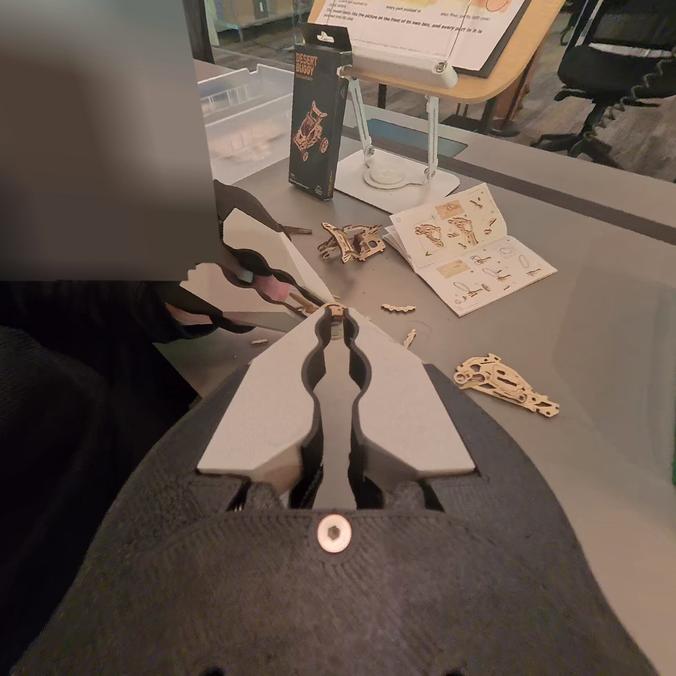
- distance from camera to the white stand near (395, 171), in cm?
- 52.4 centimetres
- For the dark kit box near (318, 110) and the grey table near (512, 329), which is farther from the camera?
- the dark kit box
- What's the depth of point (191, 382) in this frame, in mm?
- 304 millimetres
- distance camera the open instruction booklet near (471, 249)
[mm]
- 404 millimetres
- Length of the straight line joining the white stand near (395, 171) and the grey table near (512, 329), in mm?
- 369 millimetres
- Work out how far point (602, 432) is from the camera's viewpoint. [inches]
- 10.2 inches
